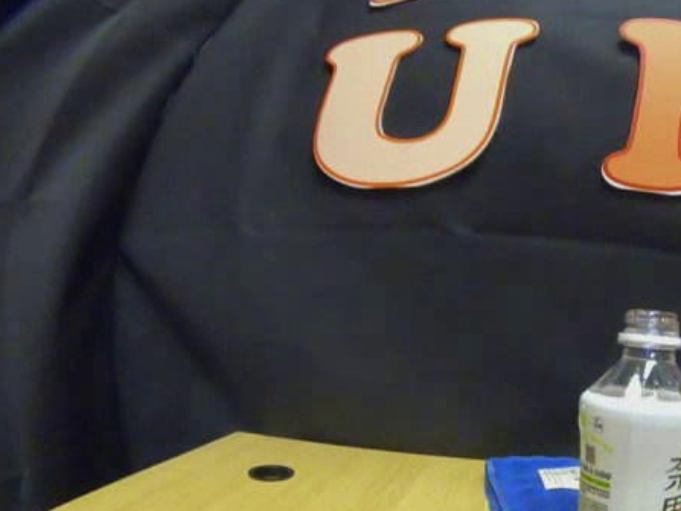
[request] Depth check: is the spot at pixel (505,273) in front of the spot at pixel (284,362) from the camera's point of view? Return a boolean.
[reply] true
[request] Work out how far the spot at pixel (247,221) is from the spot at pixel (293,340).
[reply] about 22 cm
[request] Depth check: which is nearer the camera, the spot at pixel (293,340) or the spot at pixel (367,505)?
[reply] the spot at pixel (367,505)
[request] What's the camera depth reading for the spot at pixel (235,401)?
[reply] about 71 cm
